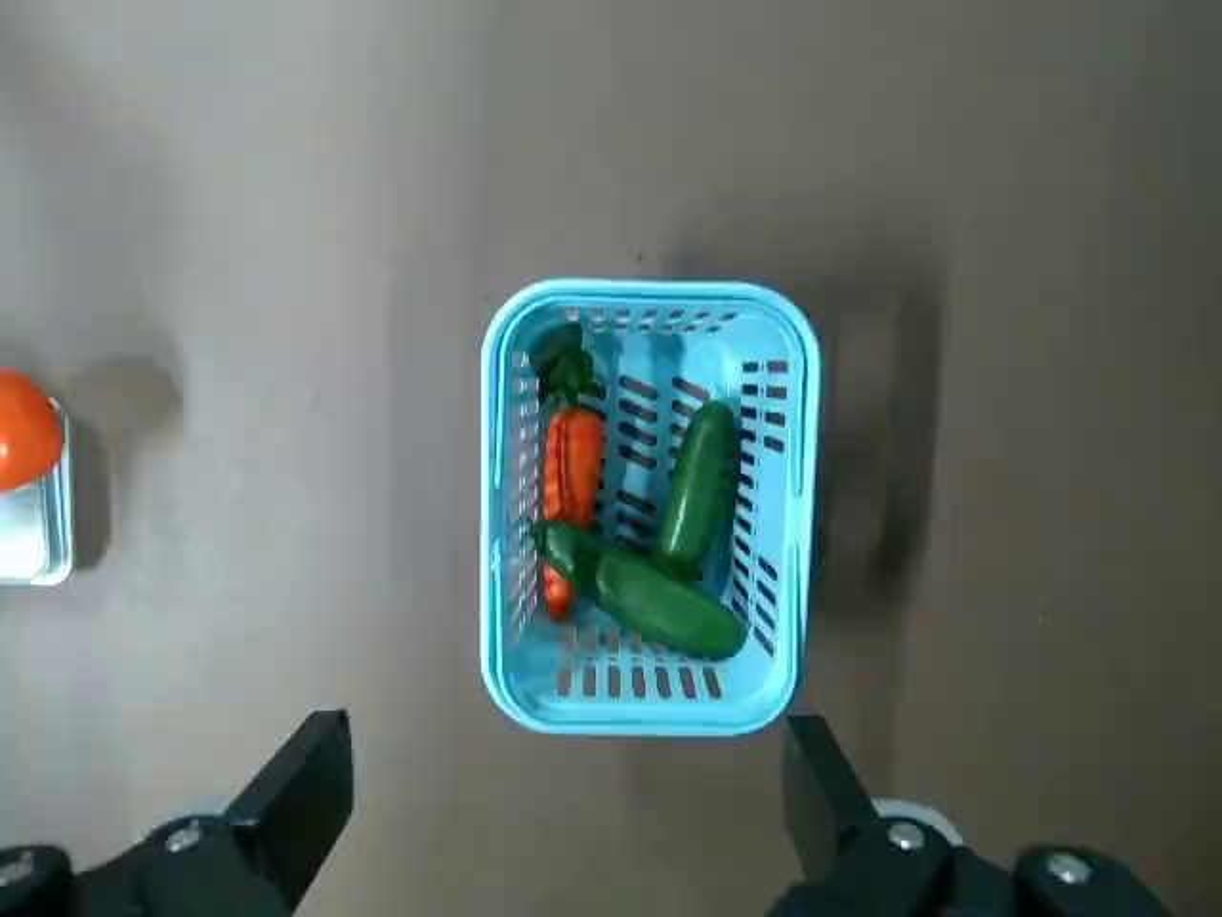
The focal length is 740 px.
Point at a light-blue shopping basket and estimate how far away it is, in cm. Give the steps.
Pixel: (505, 516)
Opposite edges: (650, 736), (653, 281)
Apparent size = √((653 − 650)² + (736 − 281)²) = 455 px
Real size ≈ 27.3 cm
Depth = focal length × real size ÷ apparent size = 740 × 27.3 ÷ 455 = 44.4 cm
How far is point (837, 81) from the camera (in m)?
0.56
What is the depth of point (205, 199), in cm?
55.9
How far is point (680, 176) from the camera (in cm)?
56.2
